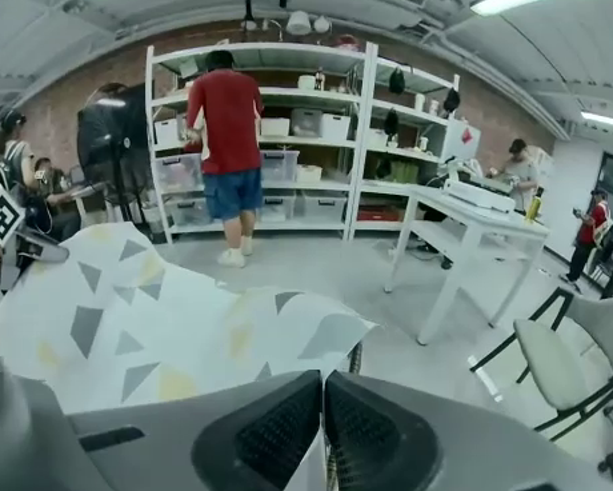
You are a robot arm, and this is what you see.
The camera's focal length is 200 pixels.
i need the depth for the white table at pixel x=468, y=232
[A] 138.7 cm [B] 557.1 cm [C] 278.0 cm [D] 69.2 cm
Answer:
[D]
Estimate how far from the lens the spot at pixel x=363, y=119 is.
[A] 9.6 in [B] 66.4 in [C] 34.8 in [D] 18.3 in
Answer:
[B]
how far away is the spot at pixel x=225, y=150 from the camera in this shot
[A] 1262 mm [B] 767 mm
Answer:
[A]
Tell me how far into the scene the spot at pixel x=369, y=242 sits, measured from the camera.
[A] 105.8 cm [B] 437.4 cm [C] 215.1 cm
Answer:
[C]
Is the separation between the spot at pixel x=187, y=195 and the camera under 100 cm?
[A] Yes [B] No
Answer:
[B]
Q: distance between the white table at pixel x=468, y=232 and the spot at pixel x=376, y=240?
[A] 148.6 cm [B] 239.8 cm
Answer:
[A]
